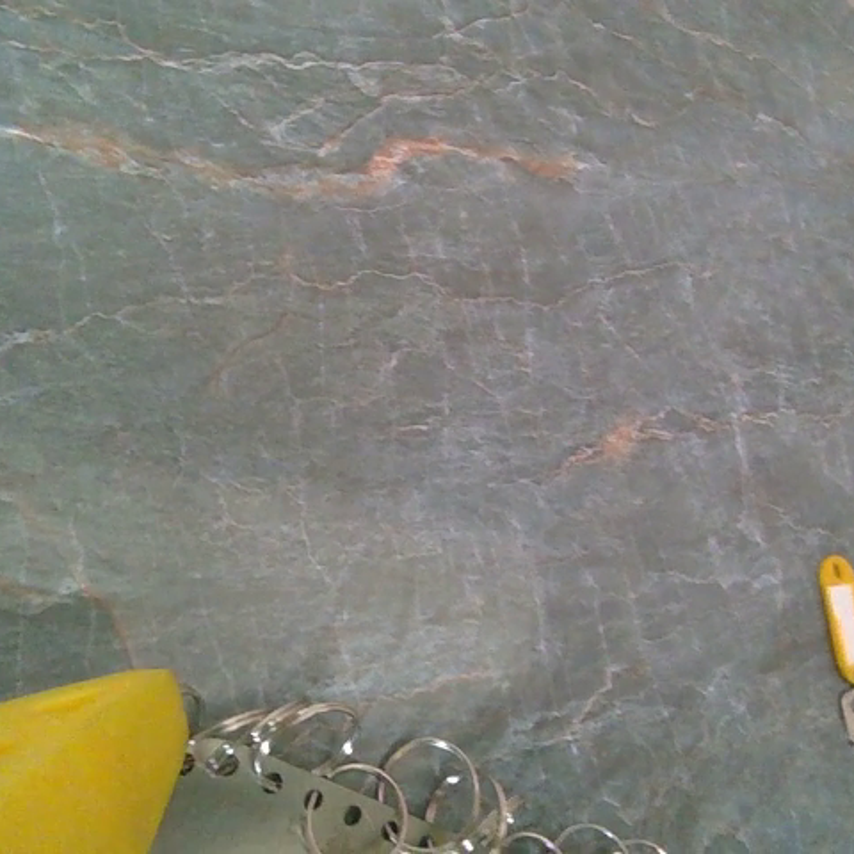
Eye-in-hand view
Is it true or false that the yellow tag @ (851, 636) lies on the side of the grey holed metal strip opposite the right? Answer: false
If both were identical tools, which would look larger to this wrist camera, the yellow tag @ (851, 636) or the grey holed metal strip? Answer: the grey holed metal strip
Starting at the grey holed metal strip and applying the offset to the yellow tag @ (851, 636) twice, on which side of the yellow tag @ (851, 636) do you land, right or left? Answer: right
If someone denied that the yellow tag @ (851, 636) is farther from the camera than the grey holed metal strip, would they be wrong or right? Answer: wrong
